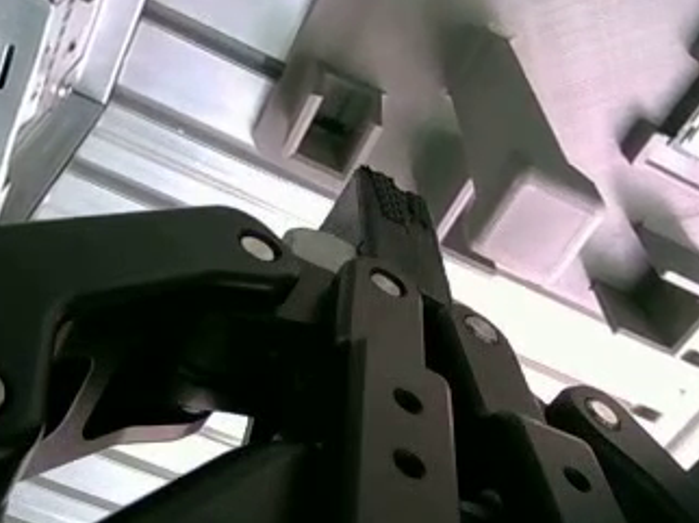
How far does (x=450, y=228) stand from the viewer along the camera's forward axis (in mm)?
366

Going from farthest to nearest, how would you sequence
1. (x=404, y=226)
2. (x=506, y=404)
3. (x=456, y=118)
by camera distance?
1. (x=456, y=118)
2. (x=404, y=226)
3. (x=506, y=404)

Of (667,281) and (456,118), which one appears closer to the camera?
(456,118)

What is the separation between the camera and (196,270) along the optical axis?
10.5 cm

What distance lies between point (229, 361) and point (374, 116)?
23.1 cm

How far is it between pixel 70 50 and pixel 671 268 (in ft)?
0.840

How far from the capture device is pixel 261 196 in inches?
15.40

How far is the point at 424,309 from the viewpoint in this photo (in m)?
0.129

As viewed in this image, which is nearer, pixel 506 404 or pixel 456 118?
pixel 506 404

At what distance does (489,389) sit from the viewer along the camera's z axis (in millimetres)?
114

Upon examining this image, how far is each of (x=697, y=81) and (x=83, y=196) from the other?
26.9 centimetres

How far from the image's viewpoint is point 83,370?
0.099 m

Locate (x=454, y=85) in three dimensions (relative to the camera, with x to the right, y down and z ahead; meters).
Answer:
(0.043, -0.072, 0.354)

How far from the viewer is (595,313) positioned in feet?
1.395

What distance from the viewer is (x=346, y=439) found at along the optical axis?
0.085m

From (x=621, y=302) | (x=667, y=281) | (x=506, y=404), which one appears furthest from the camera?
(x=621, y=302)

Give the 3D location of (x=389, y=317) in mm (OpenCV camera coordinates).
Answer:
(5, 7, 112)

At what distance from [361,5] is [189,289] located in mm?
261

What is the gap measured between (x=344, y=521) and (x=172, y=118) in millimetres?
319

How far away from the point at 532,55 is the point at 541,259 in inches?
5.59

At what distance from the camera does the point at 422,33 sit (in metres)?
0.348

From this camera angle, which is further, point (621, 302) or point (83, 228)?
point (621, 302)

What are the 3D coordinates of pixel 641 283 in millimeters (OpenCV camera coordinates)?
(136, 10, 406)
